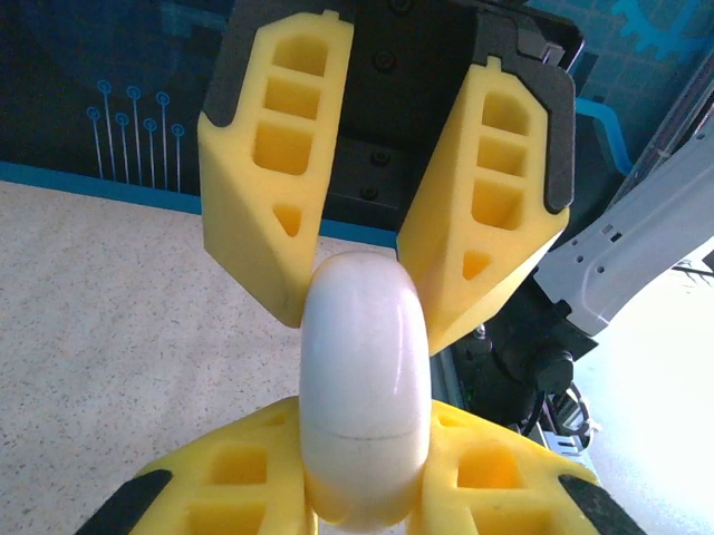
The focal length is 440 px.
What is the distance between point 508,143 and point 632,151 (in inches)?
25.68

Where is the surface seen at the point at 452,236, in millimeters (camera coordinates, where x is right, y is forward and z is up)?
(18, 82, 6)

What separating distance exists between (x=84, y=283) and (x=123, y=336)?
90mm

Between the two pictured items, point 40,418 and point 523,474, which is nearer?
point 523,474

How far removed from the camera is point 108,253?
1.640 ft

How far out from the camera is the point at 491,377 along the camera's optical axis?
1.341 feet

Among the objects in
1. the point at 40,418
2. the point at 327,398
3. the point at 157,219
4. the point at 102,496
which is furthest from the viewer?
the point at 157,219

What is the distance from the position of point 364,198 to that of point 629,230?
25.5 centimetres

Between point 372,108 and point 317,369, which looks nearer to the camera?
point 317,369

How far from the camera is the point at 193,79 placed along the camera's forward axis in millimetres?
551

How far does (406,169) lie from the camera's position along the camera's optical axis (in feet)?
0.47

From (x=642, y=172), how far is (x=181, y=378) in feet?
2.15

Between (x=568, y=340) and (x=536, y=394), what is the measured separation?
0.07m

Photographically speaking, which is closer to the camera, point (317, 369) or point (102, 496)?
point (317, 369)

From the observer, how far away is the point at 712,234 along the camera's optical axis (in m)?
0.29

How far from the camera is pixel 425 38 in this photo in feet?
0.37

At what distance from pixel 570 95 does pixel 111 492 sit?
36.8 centimetres

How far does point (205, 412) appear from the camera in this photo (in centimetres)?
37.2

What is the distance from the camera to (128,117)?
0.58 m

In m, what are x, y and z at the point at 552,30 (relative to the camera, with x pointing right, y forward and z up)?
(0.056, 0.123, 0.068)

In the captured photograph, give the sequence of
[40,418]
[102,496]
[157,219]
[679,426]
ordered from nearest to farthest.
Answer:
1. [102,496]
2. [40,418]
3. [679,426]
4. [157,219]

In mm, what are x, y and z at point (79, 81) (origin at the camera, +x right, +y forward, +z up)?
(-355, 550, 237)

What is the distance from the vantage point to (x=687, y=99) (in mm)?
566
